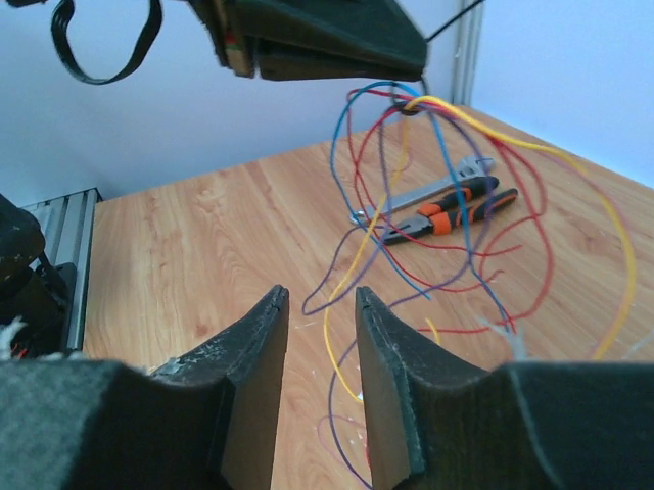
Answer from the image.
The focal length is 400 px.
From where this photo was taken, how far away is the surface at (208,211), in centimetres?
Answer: Depth: 57.5 cm.
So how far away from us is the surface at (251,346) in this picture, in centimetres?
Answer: I'd estimate 8.8 cm.
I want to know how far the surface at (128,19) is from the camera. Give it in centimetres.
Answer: The camera is 55.2 cm from the surface at (128,19).
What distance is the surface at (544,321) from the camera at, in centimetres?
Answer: The depth is 37.0 cm.
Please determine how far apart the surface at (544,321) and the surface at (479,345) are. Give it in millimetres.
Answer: Looks like 71 mm.
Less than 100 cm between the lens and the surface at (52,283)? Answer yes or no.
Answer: Yes.
